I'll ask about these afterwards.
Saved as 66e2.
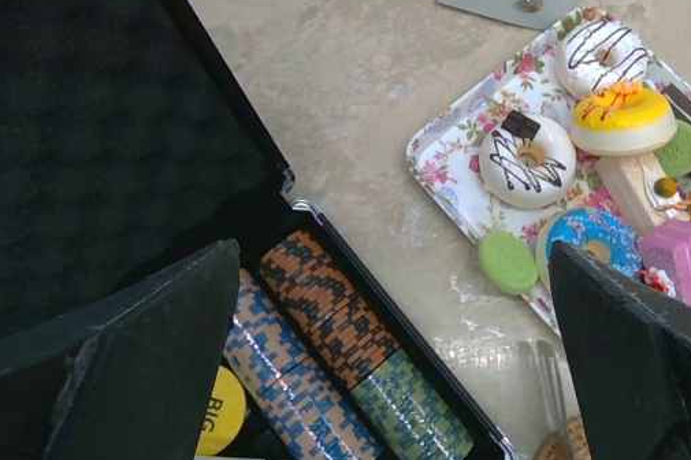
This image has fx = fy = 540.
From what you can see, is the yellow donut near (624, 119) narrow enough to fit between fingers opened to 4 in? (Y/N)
Y

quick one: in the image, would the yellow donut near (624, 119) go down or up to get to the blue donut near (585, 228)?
down

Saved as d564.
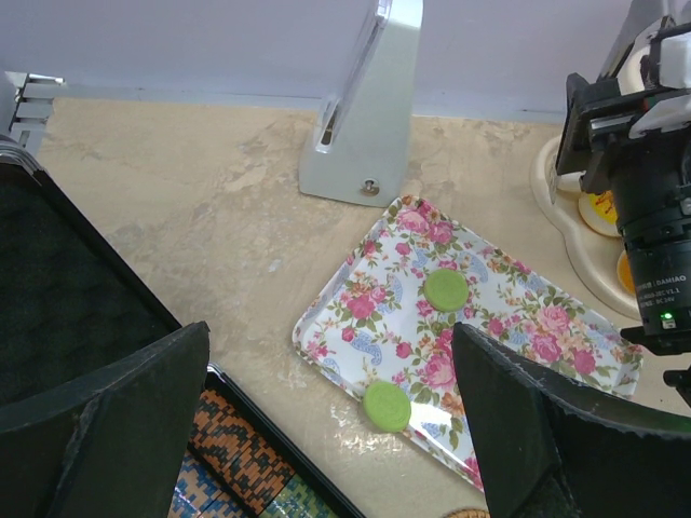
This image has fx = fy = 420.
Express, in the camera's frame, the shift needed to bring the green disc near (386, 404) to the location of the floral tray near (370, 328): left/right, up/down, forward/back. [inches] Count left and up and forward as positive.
[0.5, 2.3, 1.7]

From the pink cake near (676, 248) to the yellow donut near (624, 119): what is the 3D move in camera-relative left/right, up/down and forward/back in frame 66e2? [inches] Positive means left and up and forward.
[0.9, 3.1, 0.9]

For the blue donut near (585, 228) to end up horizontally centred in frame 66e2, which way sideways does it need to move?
left

